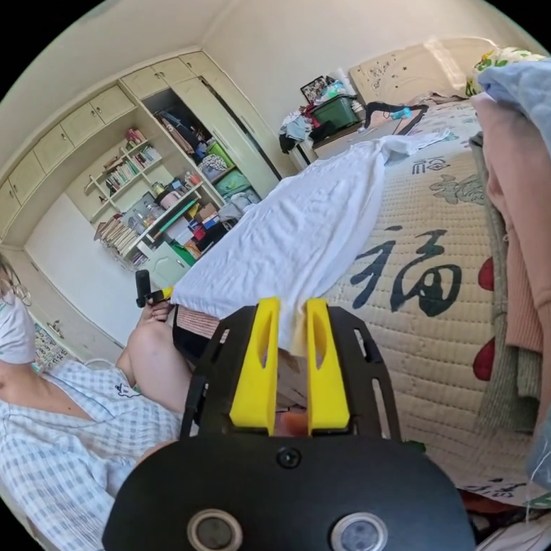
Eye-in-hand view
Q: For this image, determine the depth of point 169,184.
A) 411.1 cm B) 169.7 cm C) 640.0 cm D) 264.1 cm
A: D)
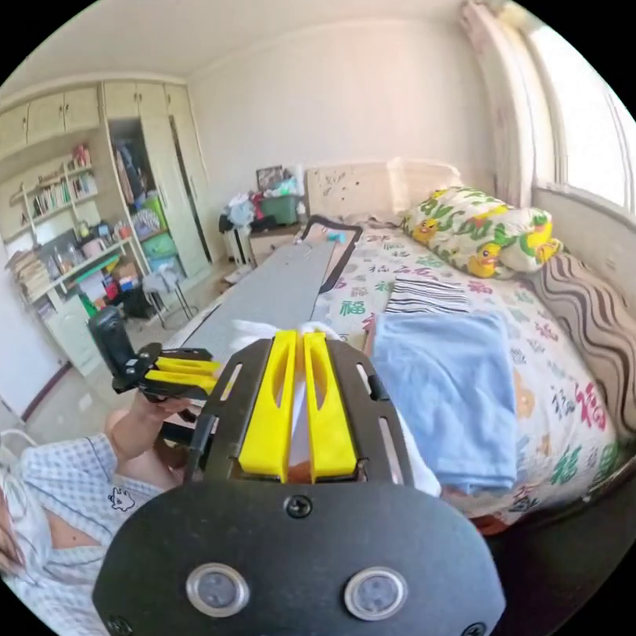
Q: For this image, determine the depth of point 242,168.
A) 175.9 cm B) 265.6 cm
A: B)
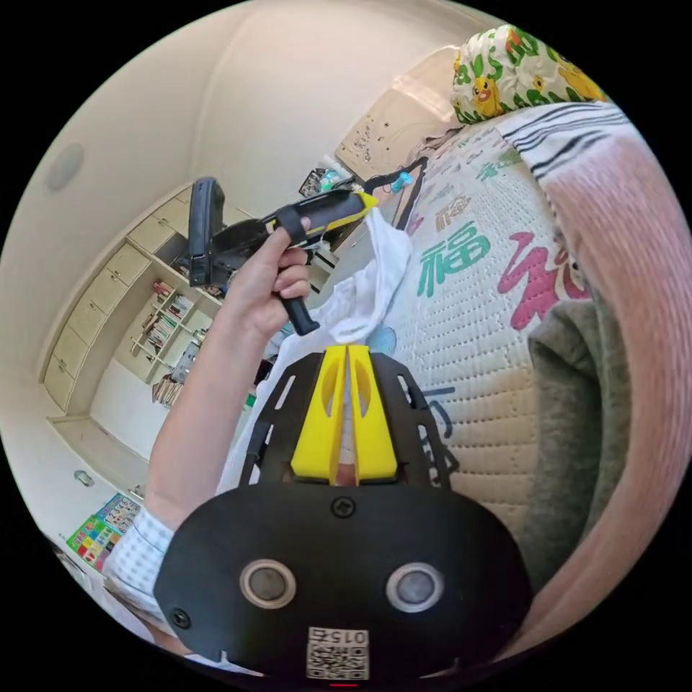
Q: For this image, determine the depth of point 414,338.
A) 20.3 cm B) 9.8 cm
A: A)
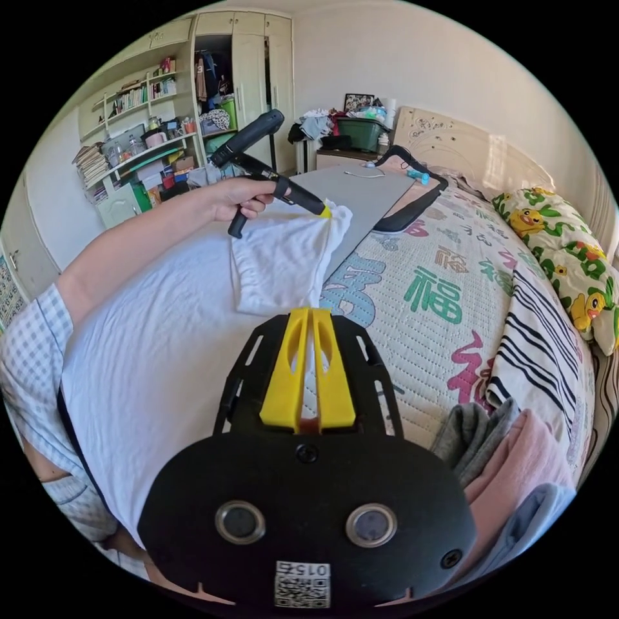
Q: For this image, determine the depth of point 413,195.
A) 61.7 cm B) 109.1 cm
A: A)
